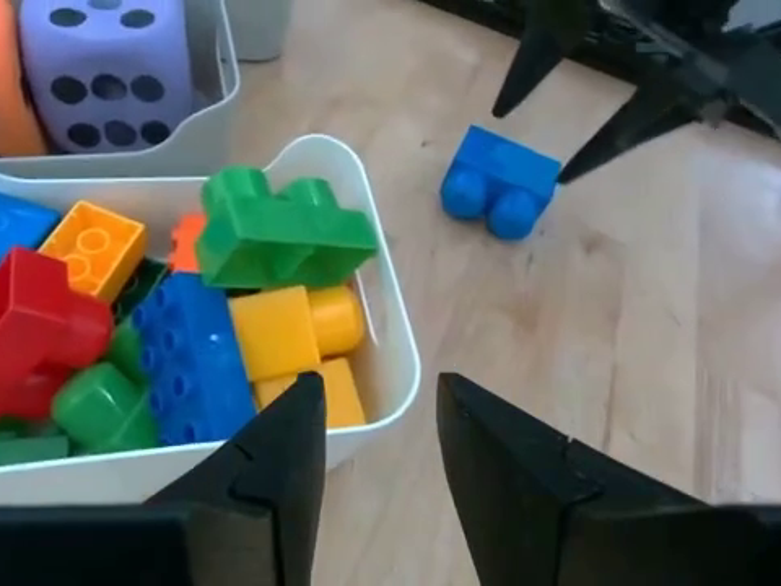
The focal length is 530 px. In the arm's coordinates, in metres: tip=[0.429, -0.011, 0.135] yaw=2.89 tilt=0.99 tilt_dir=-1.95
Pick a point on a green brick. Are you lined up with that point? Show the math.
Green brick: pixel (282, 238)
Going straight down, the gripper lands at: (289, 535)
Offset right in the image ≈ -0.019 m
Offset up in the image ≈ 0.073 m
Image right, in the arm's axes = (cos(yaw), sin(yaw)) = (cos(2.89), sin(2.89)) = (-0.969, 0.249)
Image up, in the arm's axes = (-sin(yaw), cos(yaw)) = (-0.249, -0.969)
Move = offset right · image right + offset up · image up = -0.019 · (-0.969, 0.249) + 0.073 · (-0.249, -0.969) = (0.000, -0.075) m
Goal = tip + move = (0.429, -0.011) + (0.000, -0.075) = (0.429, -0.086) m
Length of the move = √(0.000² + (-0.075)²) = 0.075 m
Lined up (within 0.02 m)? 0.075 ≥ 0.02, so no
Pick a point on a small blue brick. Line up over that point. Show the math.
Small blue brick: pixel (202, 406)
Going straight down, the gripper lands at: (289, 535)
Offset right in the image ≈ -0.038 m
Offset up in the image ≈ 0.021 m
Image right, in the arm's axes = (cos(yaw), sin(yaw)) = (cos(2.89), sin(2.89)) = (-0.969, 0.249)
Image up, in the arm's axes = (-sin(yaw), cos(yaw)) = (-0.249, -0.969)
Move = offset right · image right + offset up · image up = -0.038 · (-0.969, 0.249) + 0.021 · (-0.249, -0.969) = (0.032, -0.030) m
Goal = tip + move = (0.429, -0.011) + (0.032, -0.030) = (0.461, -0.041) m
Length of the move = √(0.032² + (-0.030)²) = 0.044 m
Lined up before the move (within 0.02 m)? 0.044 ≥ 0.02, so no
